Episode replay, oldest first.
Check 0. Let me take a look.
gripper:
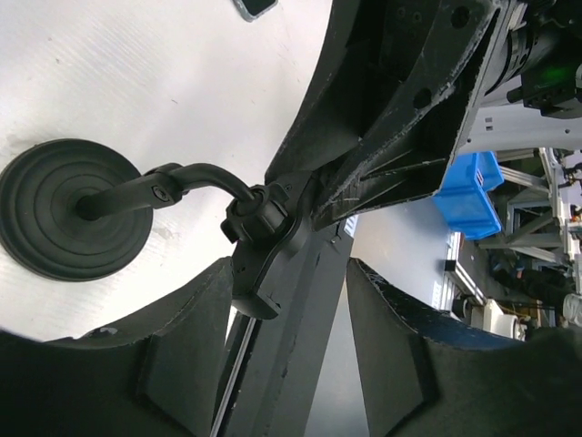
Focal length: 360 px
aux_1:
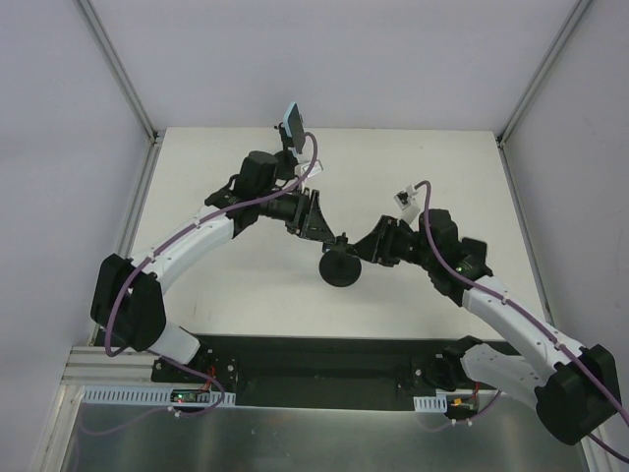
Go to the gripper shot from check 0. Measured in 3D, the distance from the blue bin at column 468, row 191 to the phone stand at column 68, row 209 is 0.721m.
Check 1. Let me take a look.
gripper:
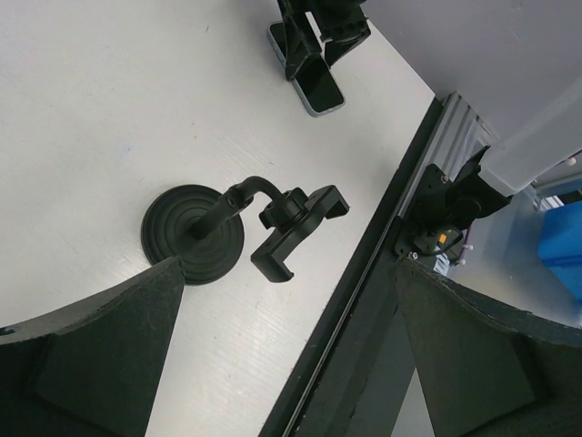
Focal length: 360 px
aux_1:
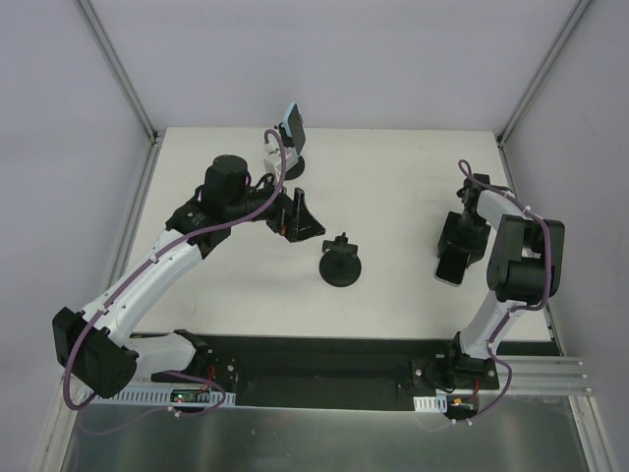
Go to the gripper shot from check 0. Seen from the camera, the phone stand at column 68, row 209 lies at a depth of 0.267m.
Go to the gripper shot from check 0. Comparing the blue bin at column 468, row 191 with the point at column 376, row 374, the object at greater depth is the blue bin at column 468, row 191.
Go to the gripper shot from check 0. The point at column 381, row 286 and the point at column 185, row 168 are 0.112m apart.
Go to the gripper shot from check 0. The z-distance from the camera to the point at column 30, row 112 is 0.264m.
